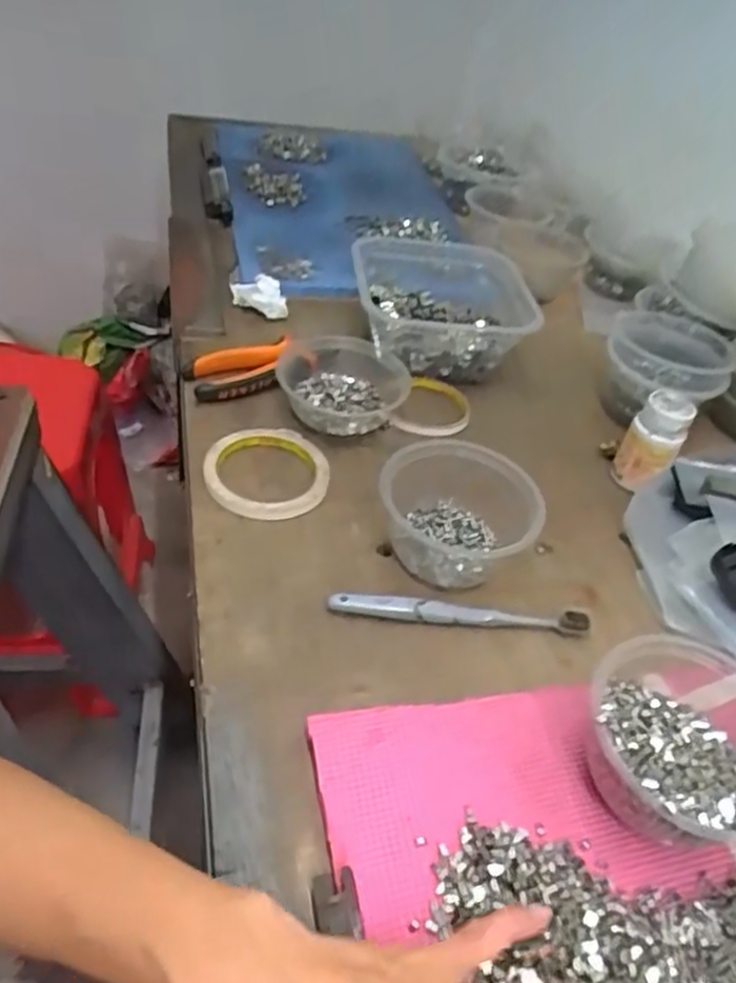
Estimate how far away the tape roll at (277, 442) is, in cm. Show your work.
Opposite edges: (203, 474), (330, 474)
Actual span across the line of sight ≈ 10.1 cm
Apparent span = 330 - 203 = 127 px
Focal length ≈ 720 px
Distance from the camera = focal length · actual span / apparent span = 720 · 10.1 / 127 = 57.3 cm
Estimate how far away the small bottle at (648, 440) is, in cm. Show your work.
Opposite edges: (680, 392), (627, 490)
Actual span across the line of sight ≈ 9.5 cm
Apparent span = √((680 - 627)² + (490 - 392)²) = 111 px
Distance from the camera = focal length · actual span / apparent span = 720 · 9.5 / 111 = 61.6 cm
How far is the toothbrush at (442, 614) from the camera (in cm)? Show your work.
Opposite edges: (327, 602), (589, 624)
Actual span across the line of sight ≈ 18.1 cm
Apparent span = √((589 - 327)² + (624 - 602)²) = 263 px
Distance from the camera = focal length · actual span / apparent span = 720 · 18.1 / 263 = 49.6 cm
